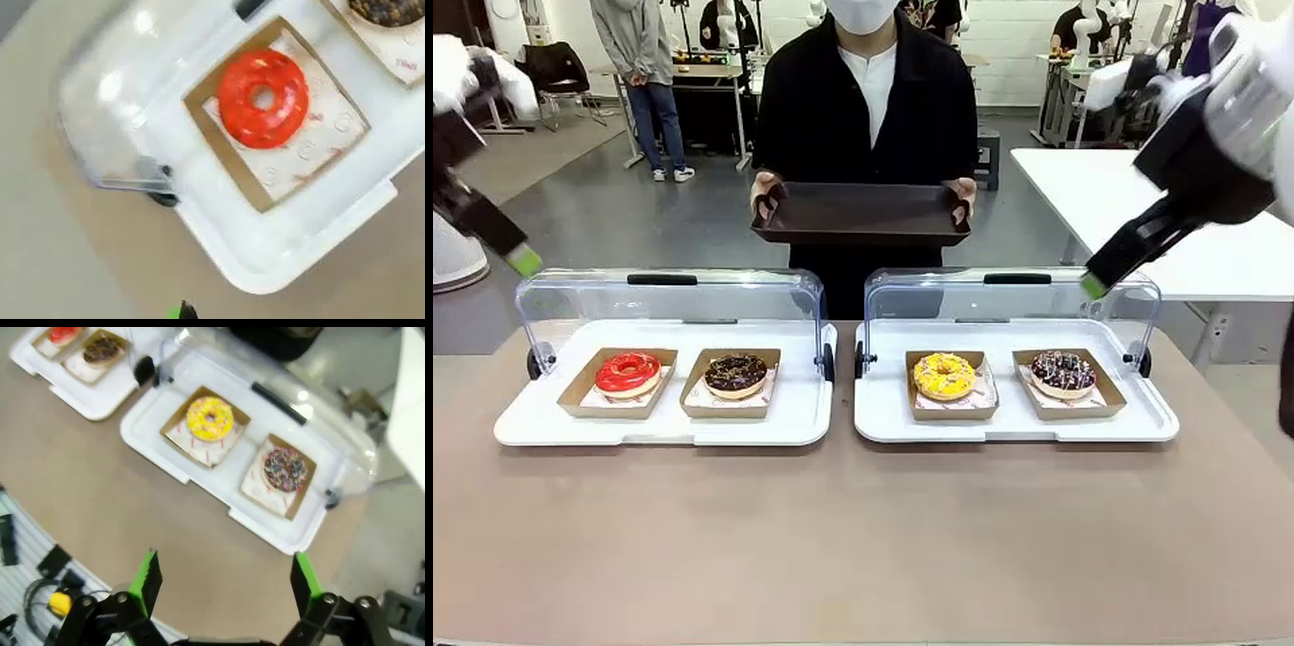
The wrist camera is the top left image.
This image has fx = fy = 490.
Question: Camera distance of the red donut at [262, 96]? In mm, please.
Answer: 459

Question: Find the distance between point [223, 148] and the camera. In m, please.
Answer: 0.469

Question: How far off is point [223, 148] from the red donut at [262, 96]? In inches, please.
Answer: 2.5

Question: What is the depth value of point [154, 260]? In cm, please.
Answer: 52.7

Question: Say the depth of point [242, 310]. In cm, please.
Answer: 48.7

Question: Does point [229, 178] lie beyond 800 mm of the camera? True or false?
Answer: False

